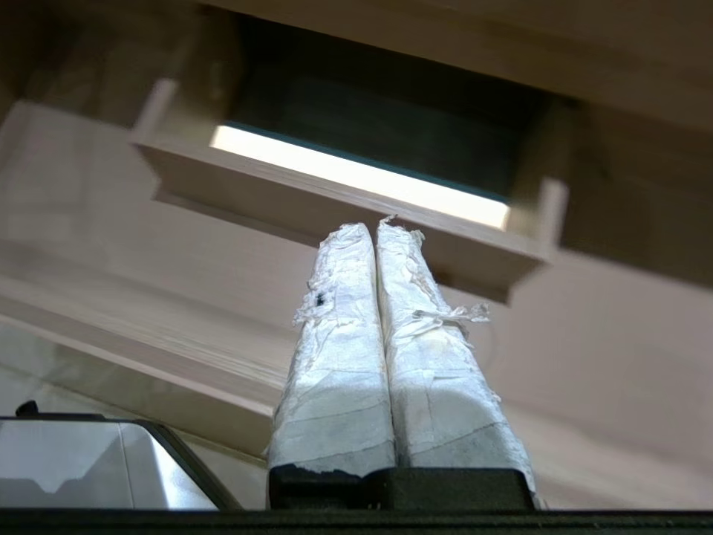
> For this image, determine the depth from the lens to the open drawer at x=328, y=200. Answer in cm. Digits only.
45.2
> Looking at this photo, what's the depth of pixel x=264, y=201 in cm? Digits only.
50.1
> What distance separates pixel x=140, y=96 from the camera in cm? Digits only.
59.2
